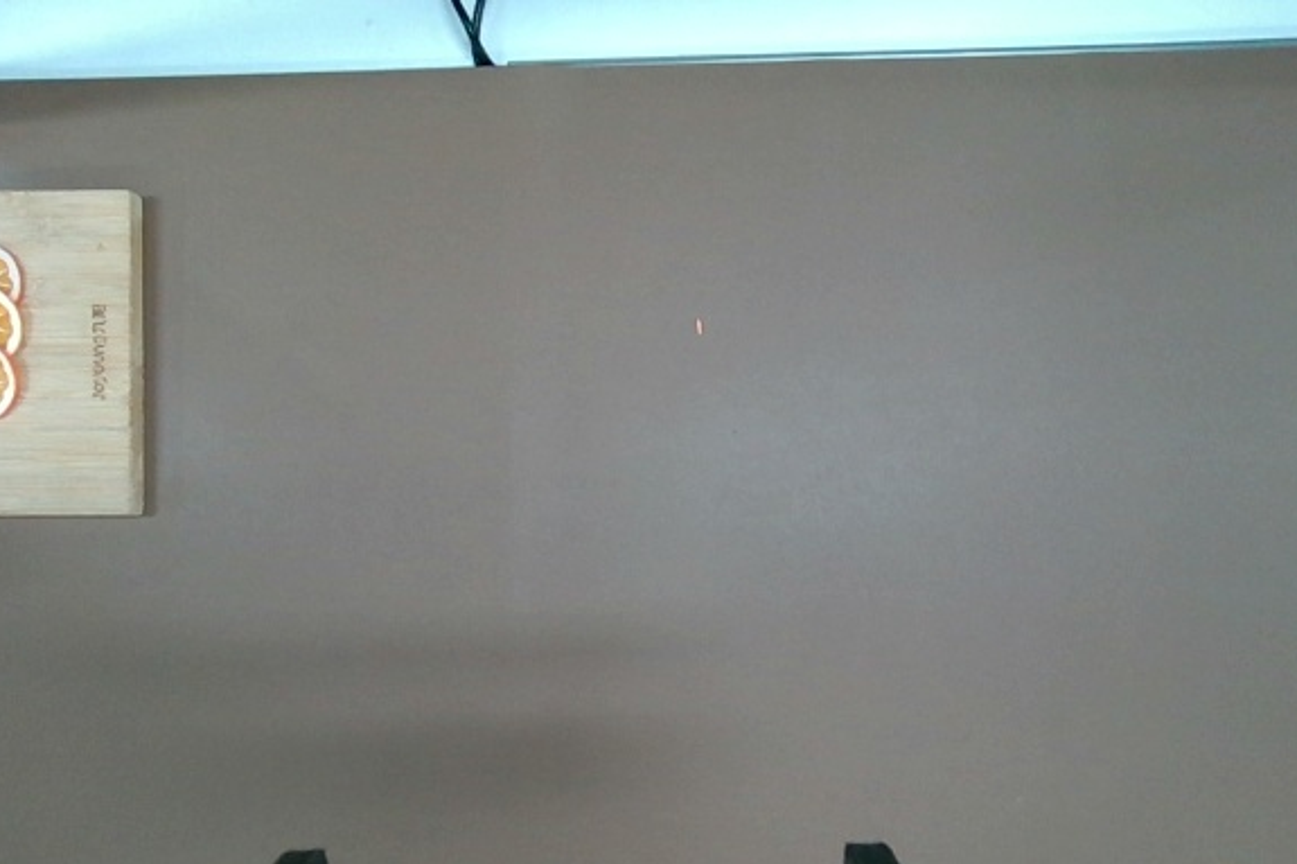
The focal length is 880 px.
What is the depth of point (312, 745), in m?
0.644
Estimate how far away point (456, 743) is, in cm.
64.0
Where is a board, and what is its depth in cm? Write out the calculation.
Pixel: (66, 450)
Endpoints: (31, 192), (31, 515)
Apparent size = 515 - 192 = 323 px
True size ≈ 23.6 cm
Depth = focal length · true size / apparent size = 880 · 23.6 / 323 = 64.3 cm
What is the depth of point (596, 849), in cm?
63.8
